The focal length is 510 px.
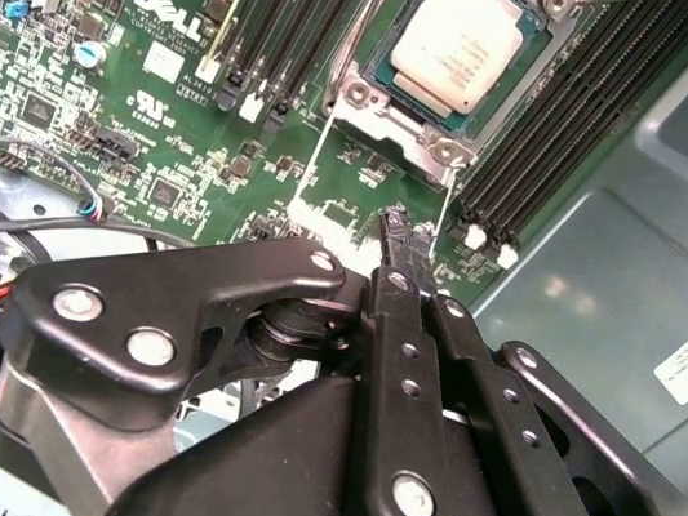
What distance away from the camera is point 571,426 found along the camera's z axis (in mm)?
106

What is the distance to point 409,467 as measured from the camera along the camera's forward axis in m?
0.067

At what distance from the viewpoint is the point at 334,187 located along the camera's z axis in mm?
238

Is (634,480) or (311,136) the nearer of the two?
(634,480)

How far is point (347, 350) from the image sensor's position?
0.117 meters

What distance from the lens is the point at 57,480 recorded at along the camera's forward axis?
0.068m

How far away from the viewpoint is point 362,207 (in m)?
0.243

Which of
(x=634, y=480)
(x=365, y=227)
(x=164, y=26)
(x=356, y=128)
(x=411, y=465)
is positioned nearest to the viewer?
(x=411, y=465)

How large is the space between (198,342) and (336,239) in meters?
0.177

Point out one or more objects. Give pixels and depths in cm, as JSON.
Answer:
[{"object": "silver-grey square cpu", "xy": [462, 39], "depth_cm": 20.0}]

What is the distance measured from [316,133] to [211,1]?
0.064 meters

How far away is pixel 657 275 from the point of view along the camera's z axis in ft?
0.601

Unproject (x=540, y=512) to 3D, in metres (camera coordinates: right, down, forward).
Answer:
(0.027, 0.035, 0.069)

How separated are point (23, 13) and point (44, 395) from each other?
184 millimetres

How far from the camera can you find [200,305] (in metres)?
0.084

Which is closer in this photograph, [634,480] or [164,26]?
[634,480]

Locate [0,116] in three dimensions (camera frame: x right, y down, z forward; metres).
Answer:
(-0.143, -0.059, 0.216)

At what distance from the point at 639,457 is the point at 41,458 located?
10.9 centimetres
